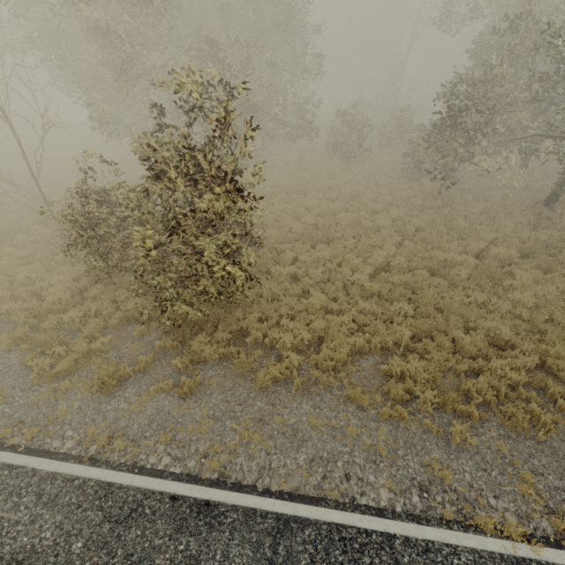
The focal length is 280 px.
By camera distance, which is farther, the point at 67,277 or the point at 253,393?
the point at 67,277

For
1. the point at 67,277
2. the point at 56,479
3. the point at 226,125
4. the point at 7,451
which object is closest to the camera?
the point at 226,125

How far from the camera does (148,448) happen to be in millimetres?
5484

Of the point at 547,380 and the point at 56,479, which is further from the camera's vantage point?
the point at 547,380

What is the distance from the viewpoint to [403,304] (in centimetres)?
807

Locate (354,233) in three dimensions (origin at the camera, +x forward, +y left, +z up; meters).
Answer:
(12.49, -3.18, 2.17)

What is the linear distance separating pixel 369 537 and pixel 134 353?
249 inches

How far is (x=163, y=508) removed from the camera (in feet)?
15.1

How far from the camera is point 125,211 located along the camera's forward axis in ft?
19.7

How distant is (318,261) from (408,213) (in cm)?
606

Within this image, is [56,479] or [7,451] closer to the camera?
[56,479]

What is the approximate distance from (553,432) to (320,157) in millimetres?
22212

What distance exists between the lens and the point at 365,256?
10969 millimetres

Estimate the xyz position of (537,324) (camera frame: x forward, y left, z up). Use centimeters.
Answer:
(779, -702, -116)

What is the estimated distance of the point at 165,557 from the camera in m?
4.11

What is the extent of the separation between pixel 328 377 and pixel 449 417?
2.63m

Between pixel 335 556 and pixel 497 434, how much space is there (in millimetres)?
4011

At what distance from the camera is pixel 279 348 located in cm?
735

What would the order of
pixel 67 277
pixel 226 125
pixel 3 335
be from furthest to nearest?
pixel 67 277, pixel 3 335, pixel 226 125
